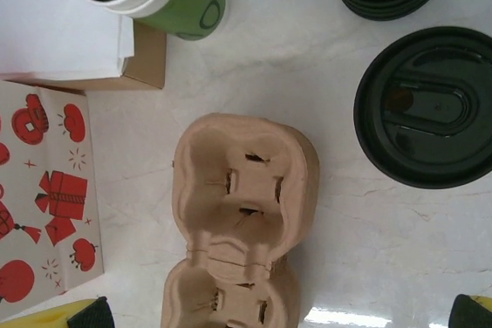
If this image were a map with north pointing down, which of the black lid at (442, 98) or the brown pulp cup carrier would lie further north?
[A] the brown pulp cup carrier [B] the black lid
A
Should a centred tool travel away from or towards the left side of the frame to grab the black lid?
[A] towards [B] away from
B
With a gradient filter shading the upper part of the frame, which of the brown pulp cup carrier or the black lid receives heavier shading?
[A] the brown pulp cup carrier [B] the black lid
B
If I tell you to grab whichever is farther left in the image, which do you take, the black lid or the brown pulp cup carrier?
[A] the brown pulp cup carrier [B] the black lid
A
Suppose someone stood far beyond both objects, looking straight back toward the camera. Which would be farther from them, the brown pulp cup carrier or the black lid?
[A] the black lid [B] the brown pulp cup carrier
A
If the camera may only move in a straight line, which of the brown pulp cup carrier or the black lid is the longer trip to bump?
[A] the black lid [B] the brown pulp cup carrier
B
